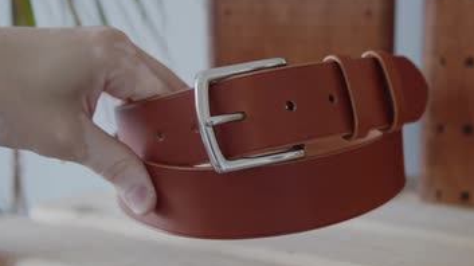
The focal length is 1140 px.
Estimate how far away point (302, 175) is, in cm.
57.9
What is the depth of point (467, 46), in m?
0.676
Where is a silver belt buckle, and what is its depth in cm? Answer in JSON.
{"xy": [230, 117], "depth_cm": 55.5}
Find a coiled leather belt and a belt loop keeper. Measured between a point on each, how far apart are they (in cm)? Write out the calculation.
Coiled leather belt: pixel (275, 145), depth ≈ 56.1 cm
Belt loop keeper: pixel (353, 96), depth ≈ 58.2 cm
Difference in the image plane ≈ 4.7 cm
Depth difference = 58.2 - 56.1 = 2.1 cm
Total distance = √(difference in the image plane² + depth difference²) = √(4.7² + 2.1²) = 5.1 cm
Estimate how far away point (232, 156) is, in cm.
56.5
